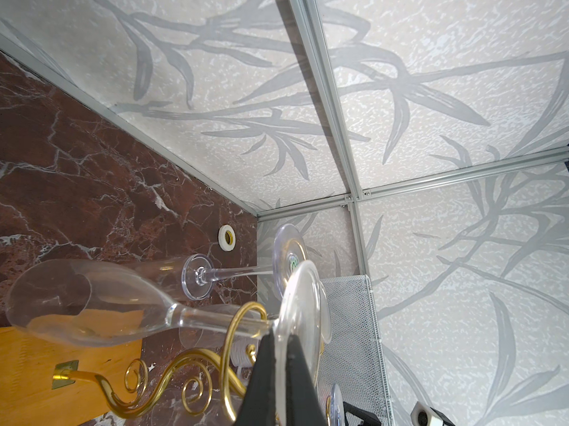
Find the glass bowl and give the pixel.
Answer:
[89, 302]

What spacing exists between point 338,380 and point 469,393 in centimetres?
33.0

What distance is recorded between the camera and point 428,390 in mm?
650

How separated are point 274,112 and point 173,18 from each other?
0.741 ft

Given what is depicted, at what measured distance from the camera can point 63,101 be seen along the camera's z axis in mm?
369

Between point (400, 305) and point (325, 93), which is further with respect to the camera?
point (400, 305)

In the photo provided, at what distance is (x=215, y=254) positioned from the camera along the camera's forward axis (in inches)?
25.83

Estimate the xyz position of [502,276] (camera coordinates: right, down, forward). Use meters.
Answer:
(0.597, 0.162, 0.661)

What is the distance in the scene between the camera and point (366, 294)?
737 mm

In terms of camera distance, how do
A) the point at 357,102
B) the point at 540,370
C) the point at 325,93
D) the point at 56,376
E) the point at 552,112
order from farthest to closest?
the point at 540,370 > the point at 552,112 > the point at 357,102 > the point at 325,93 > the point at 56,376

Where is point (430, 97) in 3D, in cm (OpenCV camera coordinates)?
(29.6, -22.0, 48.7)

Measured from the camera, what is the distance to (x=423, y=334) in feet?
2.264

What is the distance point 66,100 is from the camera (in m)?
0.373

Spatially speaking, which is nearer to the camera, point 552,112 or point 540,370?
point 552,112

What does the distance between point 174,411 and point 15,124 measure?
0.512 metres

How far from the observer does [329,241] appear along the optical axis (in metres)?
0.870

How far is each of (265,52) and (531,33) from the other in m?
0.421

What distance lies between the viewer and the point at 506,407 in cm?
58.7
